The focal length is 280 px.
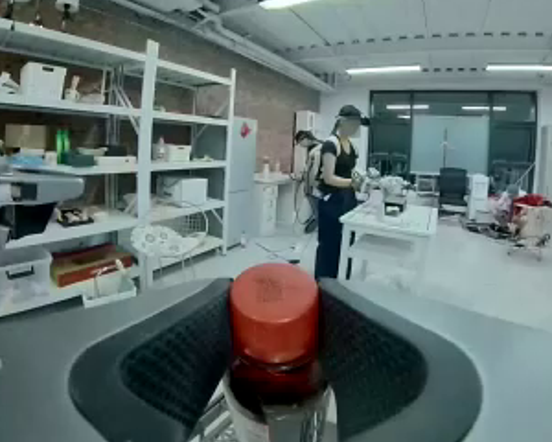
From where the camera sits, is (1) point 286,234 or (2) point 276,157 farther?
(2) point 276,157

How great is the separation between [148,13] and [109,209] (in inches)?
75.82

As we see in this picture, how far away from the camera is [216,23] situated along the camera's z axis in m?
2.400

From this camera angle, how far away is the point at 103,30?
6.248 ft

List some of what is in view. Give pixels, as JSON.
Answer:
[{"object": "bottle", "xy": [278, 372]}]

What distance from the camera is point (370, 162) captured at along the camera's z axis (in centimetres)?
539.6

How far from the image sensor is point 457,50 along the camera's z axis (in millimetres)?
2843

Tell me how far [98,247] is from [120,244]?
0.941 ft

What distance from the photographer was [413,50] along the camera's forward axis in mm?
3154

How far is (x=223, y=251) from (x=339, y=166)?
1630 mm

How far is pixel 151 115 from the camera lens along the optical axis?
6.472ft

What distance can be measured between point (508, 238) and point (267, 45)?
15.836 ft

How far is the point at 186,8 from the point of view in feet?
6.974

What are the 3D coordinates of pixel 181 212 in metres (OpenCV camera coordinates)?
(-0.860, -0.053, 2.498)

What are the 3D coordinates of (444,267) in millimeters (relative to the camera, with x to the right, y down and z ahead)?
(1807, 585, 2849)

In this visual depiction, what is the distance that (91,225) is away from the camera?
183.0cm

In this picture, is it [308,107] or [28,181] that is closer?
[28,181]

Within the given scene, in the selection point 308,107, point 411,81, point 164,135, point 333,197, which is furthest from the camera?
point 308,107
